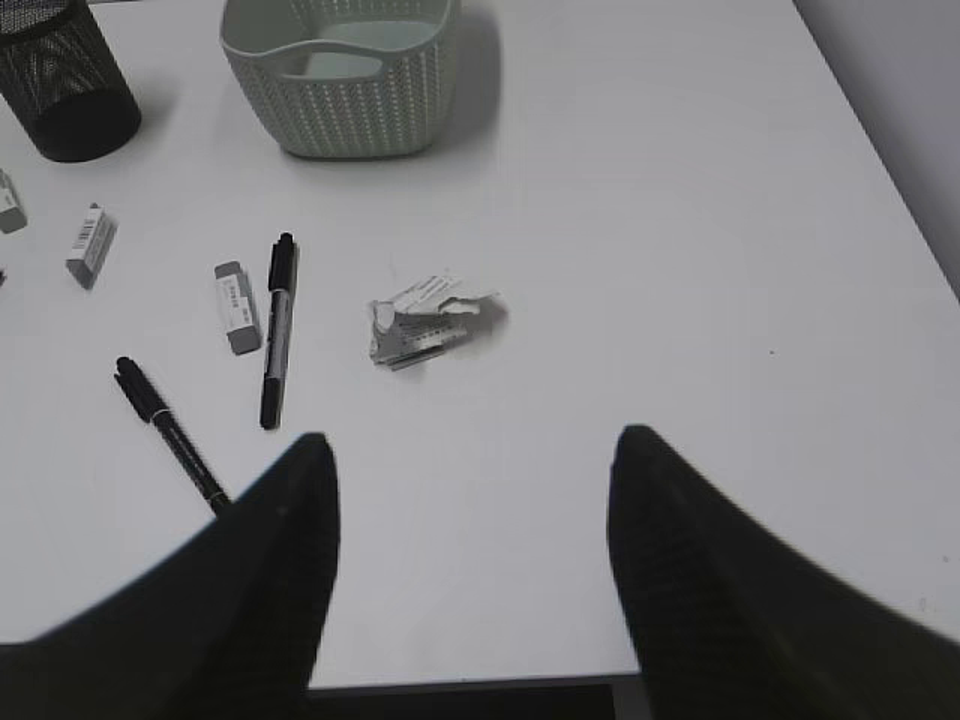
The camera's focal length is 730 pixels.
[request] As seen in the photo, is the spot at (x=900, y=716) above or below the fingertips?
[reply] In the photo, the spot at (x=900, y=716) is below the fingertips.
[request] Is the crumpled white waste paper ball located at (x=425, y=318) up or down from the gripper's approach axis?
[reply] For pointing at the crumpled white waste paper ball located at (x=425, y=318), the required vertical shift in the tool frame is down.
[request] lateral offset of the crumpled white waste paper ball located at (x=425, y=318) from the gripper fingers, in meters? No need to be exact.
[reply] Laterally, the crumpled white waste paper ball located at (x=425, y=318) lies away from the gripper tips by 0.02 m to the left.
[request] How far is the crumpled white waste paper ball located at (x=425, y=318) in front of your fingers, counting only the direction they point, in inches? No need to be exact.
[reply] The remaining forward travel before the fingers are even with the crumpled white waste paper ball located at (x=425, y=318) is 11 in.
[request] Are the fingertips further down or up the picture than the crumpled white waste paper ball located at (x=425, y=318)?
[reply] In the picture, the fingertips appear further down.
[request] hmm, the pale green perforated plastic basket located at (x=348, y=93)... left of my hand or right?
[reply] For alignment with the pale green perforated plastic basket located at (x=348, y=93), the direction of travel is left.
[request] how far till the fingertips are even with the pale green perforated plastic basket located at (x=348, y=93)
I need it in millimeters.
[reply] For the fingertips to be even with the pale green perforated plastic basket located at (x=348, y=93), the arm must advance 382 mm.
